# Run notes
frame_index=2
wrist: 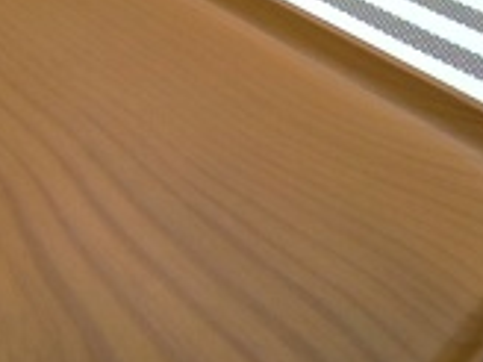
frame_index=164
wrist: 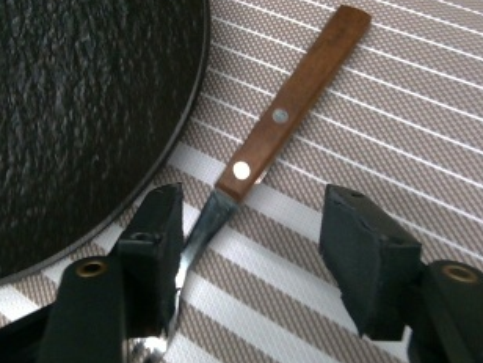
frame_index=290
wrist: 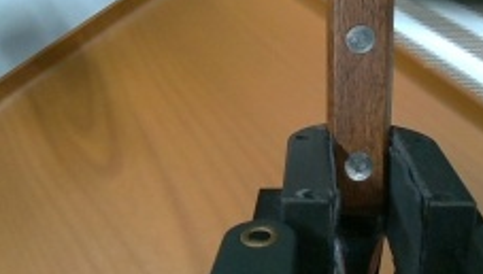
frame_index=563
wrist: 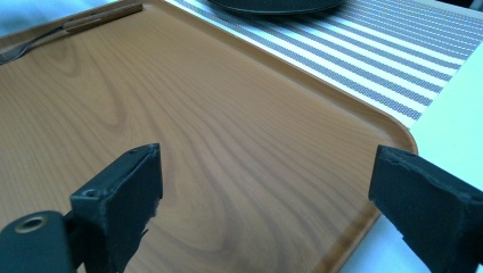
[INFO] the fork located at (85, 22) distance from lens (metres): 0.303
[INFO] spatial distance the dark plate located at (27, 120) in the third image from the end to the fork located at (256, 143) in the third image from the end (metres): 0.109
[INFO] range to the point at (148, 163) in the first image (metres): 0.188
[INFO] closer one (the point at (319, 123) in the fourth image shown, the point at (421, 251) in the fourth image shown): point at (421, 251) in the fourth image shown
